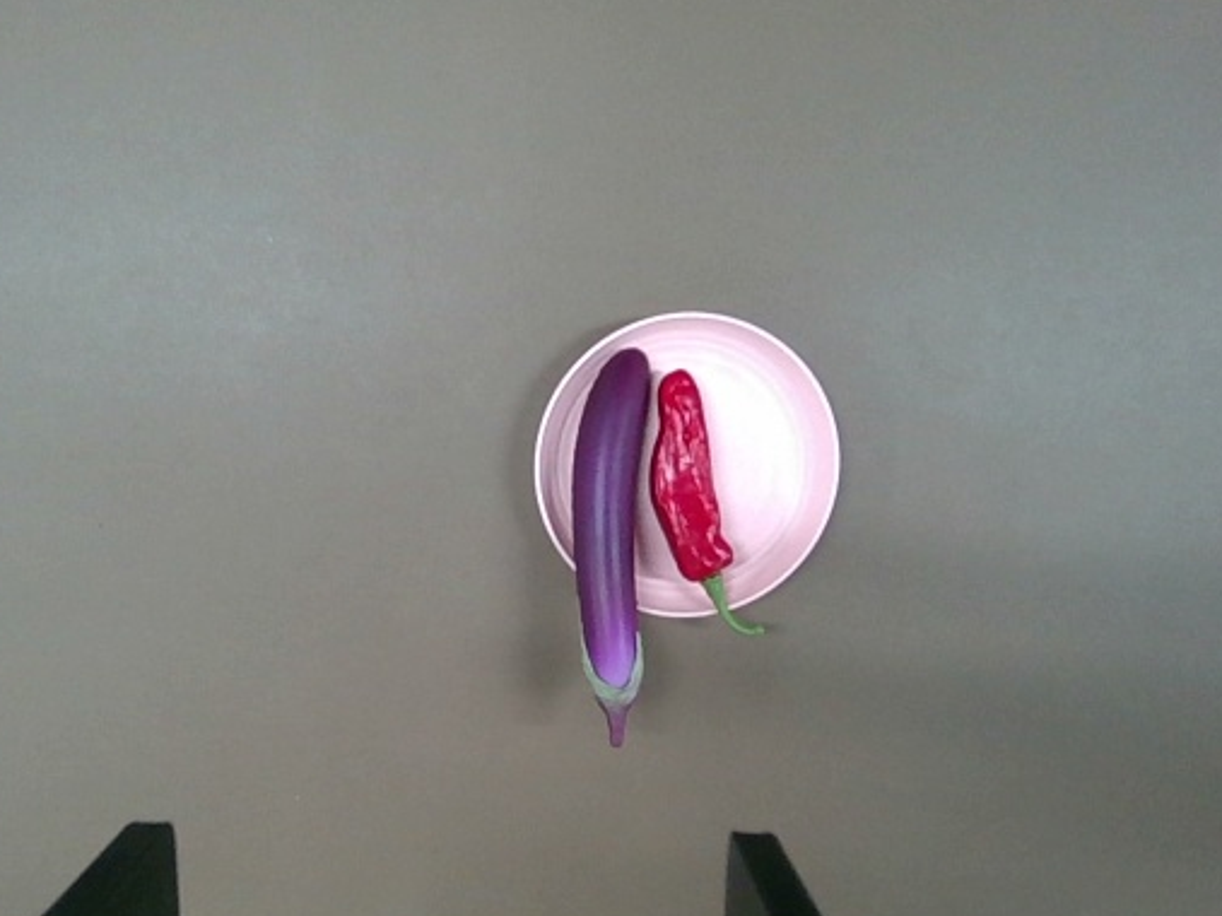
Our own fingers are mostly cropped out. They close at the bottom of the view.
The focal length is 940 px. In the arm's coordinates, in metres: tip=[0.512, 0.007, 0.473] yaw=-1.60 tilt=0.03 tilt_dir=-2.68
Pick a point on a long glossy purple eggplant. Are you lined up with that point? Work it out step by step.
Long glossy purple eggplant: at (608, 449)
Where the gripper would land: (488, 545)
Offset right in the image ≈ 0.075 m
Offset up in the image ≈ 0.065 m
Image right, in the arm's axes = (cos(yaw), sin(yaw)) = (cos(-1.60), sin(-1.60)) = (-0.029, -1.000)
Image up, in the arm's axes = (-sin(yaw), cos(yaw)) = (1.000, -0.029)
Move = offset right · image right + offset up · image up = 0.075 · (-0.029, -1.000) + 0.065 · (1.000, -0.029) = (0.063, -0.077) m
Target = tip + move = (0.512, 0.007) + (0.063, -0.077) = (0.575, -0.070) m
Length of the move = √(0.063² + (-0.077)²) = 0.099 m
Lined up (within 0.02 m)? 0.099 ≥ 0.02, so no
